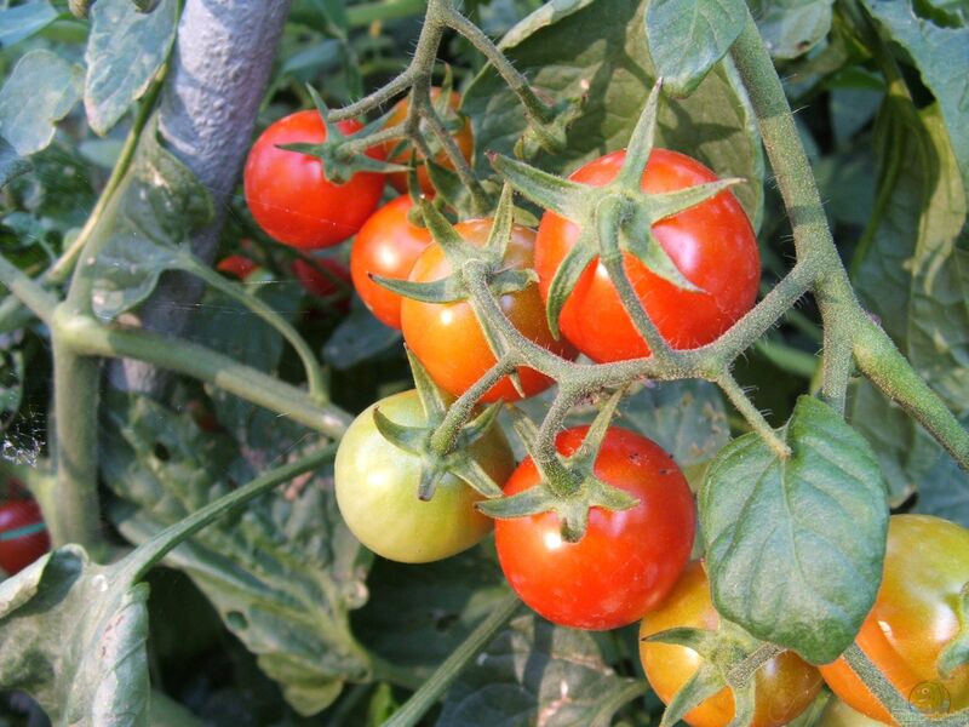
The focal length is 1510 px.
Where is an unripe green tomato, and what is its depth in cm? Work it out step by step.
Position in the image: (397, 488)
Edges: (337, 451), (489, 530)
Size in pixels = sqrt((489 - 337)^2 + (530 - 451)^2) = 171 px
Real size ≈ 2.5 cm
Distance = focal length * real size / size in pixels = 1510 * 2.5 / 171 = 22.1 cm
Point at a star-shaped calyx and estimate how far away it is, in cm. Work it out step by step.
Position in the image: (611, 217)
Edges: (548, 316), (659, 81)
Size in pixels = sqrt((659 - 548)^2 + (316 - 81)^2) = 260 px
Real size ≈ 3.3 cm
Distance = focal length * real size / size in pixels = 1510 * 3.3 / 260 = 19.2 cm
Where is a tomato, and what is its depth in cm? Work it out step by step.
Position in the image: (686, 244)
Edges: (543, 297), (751, 229)
Size in pixels = sqrt((751 - 543)^2 + (297 - 229)^2) = 219 px
Real size ≈ 2.9 cm
Distance = focal length * real size / size in pixels = 1510 * 2.9 / 219 = 20.0 cm
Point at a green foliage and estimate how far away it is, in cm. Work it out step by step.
Position in the image: (797, 533)
Edges: (795, 650), (802, 398)
Size in pixels = sqrt((802 - 795)^2 + (650 - 398)^2) = 252 px
Real size ≈ 3.1 cm
Distance = focal length * real size / size in pixels = 1510 * 3.1 / 252 = 18.6 cm
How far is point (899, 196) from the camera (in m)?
0.29
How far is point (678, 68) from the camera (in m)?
0.20
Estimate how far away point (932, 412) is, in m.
0.21
